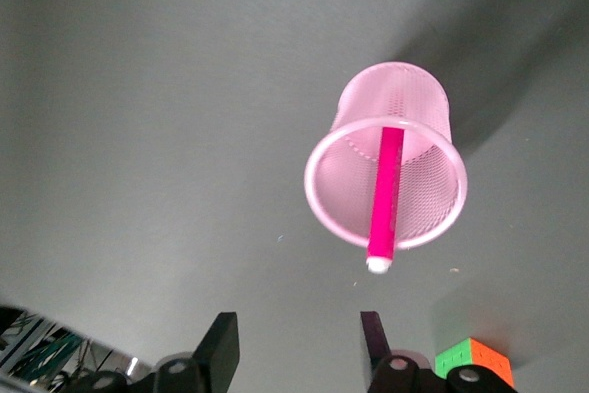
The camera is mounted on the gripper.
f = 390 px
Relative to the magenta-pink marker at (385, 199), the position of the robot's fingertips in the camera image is lower.
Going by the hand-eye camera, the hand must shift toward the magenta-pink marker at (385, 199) up.
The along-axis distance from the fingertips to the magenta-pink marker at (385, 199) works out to 7.5 centimetres.
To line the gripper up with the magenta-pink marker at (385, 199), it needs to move 4.8 centimetres right.
